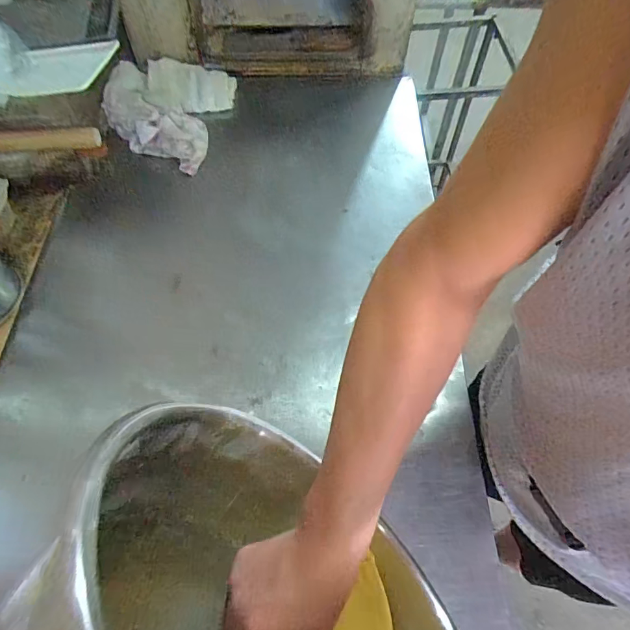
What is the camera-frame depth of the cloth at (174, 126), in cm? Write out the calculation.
Edges: (118, 63), (231, 109)
Real size parallel to the image plane ≈ 23.9 cm
Size in the image = √((231 − 118)² + (109 − 63)²) = 122 px
Focal length ≈ 440 px
Depth = focal length × real size ÷ size in the image = 440 × 23.9 ÷ 122 = 86.2 cm
